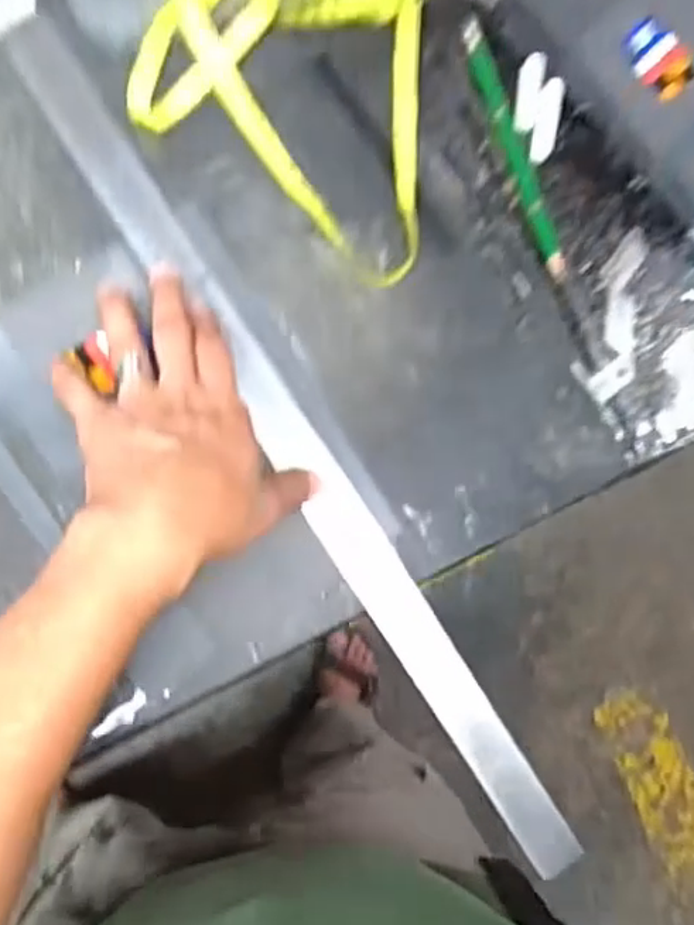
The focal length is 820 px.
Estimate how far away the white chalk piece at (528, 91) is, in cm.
51.2
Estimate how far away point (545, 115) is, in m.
0.51
